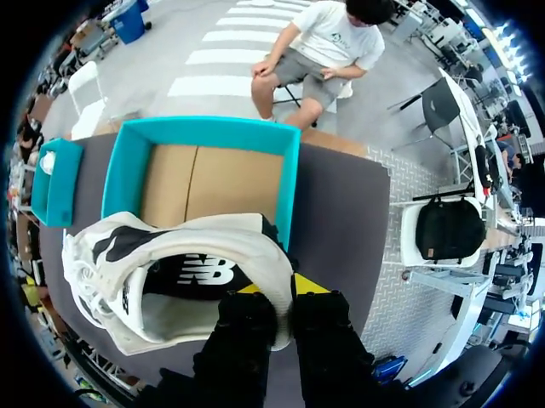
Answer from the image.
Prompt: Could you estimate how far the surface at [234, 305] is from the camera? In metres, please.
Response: 0.078 metres, roughly.

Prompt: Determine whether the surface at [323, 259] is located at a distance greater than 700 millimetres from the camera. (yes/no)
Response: no

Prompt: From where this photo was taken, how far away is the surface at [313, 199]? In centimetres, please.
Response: That's 42.3 centimetres.

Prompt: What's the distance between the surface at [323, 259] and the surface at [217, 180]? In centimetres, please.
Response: It comes to 31.3 centimetres.

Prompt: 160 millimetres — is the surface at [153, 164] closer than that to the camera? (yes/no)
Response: no

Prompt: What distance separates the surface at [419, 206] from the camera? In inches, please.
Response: The surface at [419, 206] sits about 34.5 inches away.

